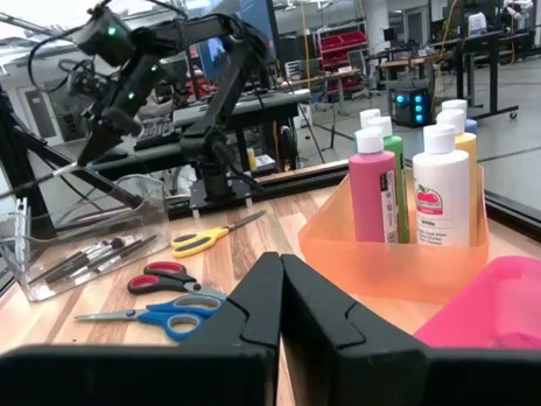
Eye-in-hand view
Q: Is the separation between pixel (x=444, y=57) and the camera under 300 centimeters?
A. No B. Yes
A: A
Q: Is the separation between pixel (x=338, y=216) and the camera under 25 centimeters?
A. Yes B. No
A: B
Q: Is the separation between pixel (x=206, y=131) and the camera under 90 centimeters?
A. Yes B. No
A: A
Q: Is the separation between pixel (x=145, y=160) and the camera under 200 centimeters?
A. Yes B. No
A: A
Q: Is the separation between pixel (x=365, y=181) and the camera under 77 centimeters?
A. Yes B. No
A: A
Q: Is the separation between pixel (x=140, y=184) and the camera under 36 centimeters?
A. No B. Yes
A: A
